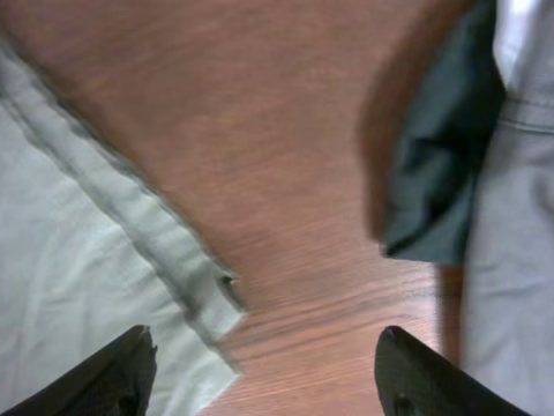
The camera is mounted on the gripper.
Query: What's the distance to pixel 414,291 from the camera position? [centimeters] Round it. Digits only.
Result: 21
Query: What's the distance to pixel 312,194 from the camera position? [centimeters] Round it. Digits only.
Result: 20
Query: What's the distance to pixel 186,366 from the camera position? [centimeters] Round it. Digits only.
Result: 24
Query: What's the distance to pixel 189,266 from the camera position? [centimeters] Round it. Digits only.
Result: 22
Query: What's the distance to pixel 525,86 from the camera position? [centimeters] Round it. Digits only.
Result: 14
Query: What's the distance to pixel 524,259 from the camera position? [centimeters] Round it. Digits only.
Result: 17
